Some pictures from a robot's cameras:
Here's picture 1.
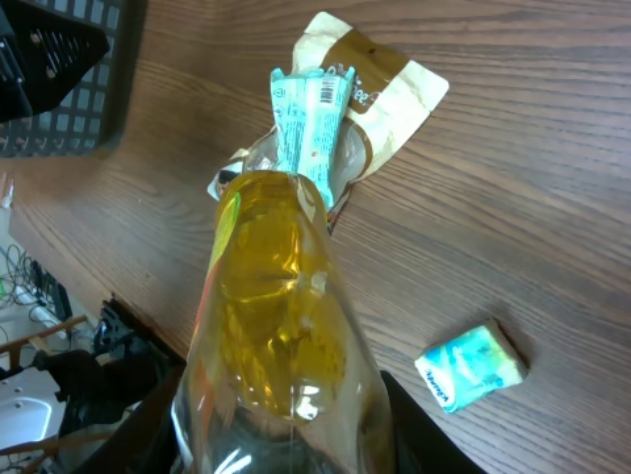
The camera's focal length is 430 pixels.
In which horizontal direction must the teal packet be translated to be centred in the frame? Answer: left
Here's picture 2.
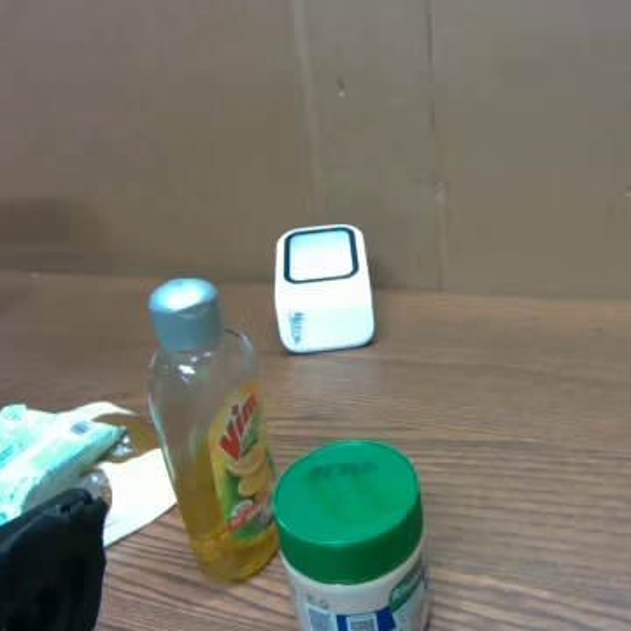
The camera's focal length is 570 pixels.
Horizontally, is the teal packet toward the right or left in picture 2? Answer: left
